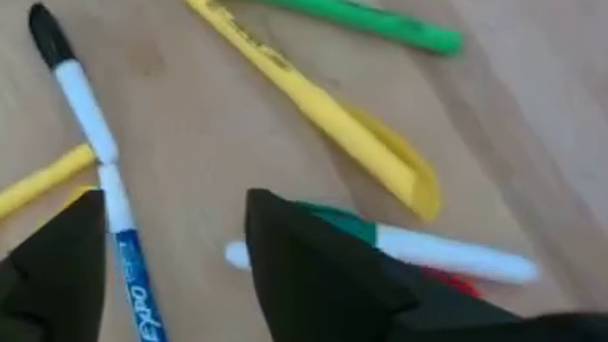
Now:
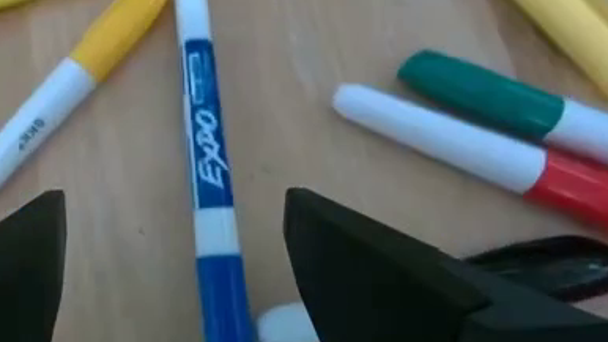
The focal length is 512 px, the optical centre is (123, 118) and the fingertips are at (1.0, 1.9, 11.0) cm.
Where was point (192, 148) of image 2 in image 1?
[133, 316]
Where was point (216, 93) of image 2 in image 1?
[143, 269]
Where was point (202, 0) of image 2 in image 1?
[123, 197]
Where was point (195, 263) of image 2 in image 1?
out of view
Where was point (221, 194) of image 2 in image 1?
out of view
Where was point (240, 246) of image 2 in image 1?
out of view
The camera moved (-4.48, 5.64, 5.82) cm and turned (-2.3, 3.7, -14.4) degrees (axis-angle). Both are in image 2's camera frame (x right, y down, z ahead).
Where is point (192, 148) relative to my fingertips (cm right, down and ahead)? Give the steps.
Same point in image 1: (133, 316)
Lens distortion: small
Corrected for the turn = (133, 316) rotated by (2.3, -3.7, 14.4) degrees = (54, 286)
Shift in x = 54 - 192 = -138 px
Pixels from centre = 54 - 123 = -69 px
Depth = (focal length × move right - pixels from centre × move ahead) / shift = (512 × (-4.48) - (-69) × 5.82) / (-138) = (-2293.76 - (-401.58)) / (-138) = -1892.18 / (-138) = 13.7 cm
Right of the camera = (x - centre x) × depth / focal length = (192 - 123) × 13.7 / 512 = 1.8 cm
Down from the camera = (y - centre y) × depth / focal length = (148 - 118) × 13.7 / 512 = 0.8 cm
From the fingertips = (right, down, depth) - fingertips = (1.8, 0.8, 13.7) - (1.0, 1.9, 11.0) = (0.8, -1.1, 2.7) cm
If I closed now, would that point be between the fingertips? no
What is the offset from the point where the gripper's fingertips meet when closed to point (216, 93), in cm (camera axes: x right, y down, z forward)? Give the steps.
Same point in image 1: (143, 269)
Lens distortion: small
Corrected for the turn = (143, 269) rotated by (2.3, -3.7, 14.4) degrees = (75, 243)
Shift in y = 243 - 93 = 150 px
Pixels from centre = 243 - 118 = 125 px
Depth = (focal length × move down - pixels from centre × move ahead) / shift = (512 × 5.64 - 125 × 5.82) / 150 = (2887.68 - 727.5) / 150 = 2160.18 / 150 = 14.4 cm
Right of the camera = (x - centre x) × depth / focal length = (216 - 123) × 14.4 / 512 = 2.6 cm
Down from the camera = (y - centre y) × depth / focal length = (93 - 118) × 14.4 / 512 = -0.7 cm
From the fingertips = (right, down, depth) - fingertips = (2.6, -0.7, 14.4) - (1.0, 1.9, 11.0) = (1.6, -2.6, 3.4) cm
If I closed now, would that point be between the fingertips? no
